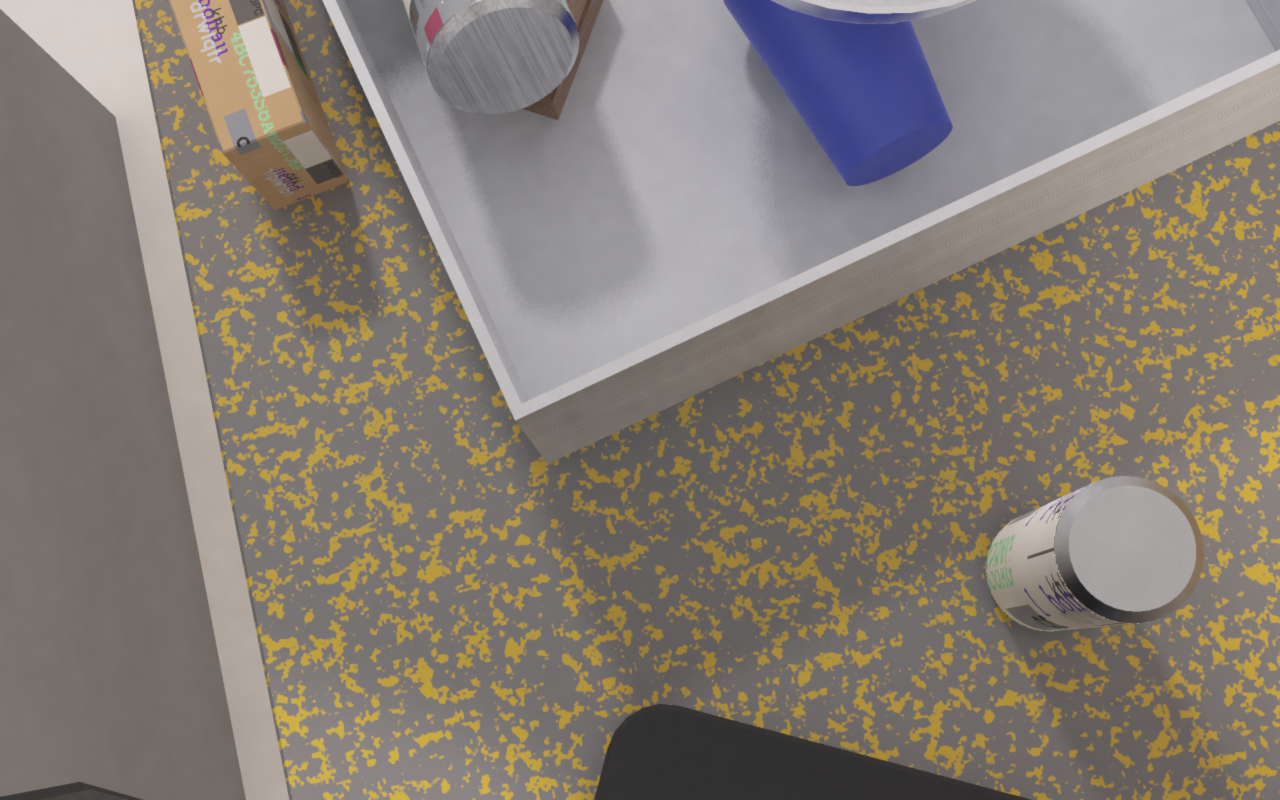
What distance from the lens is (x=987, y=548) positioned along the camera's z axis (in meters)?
0.645

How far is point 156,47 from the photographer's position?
70.6cm

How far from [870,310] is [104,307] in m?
0.812

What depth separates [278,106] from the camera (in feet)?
2.012

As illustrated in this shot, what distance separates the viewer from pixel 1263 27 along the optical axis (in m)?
0.680

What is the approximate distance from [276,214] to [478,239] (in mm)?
100

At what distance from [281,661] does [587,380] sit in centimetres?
21.8

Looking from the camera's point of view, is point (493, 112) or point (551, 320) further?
point (551, 320)

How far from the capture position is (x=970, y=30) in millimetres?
687

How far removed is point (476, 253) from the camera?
2.220 ft

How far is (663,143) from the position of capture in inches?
26.88

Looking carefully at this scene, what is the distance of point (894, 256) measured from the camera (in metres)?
0.572

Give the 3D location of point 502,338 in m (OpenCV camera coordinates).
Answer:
(-0.064, -0.029, 0.669)

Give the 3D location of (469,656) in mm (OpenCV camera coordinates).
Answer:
(-77, 116, 646)

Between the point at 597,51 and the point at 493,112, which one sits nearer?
the point at 493,112

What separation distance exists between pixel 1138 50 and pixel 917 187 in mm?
126

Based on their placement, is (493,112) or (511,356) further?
(511,356)
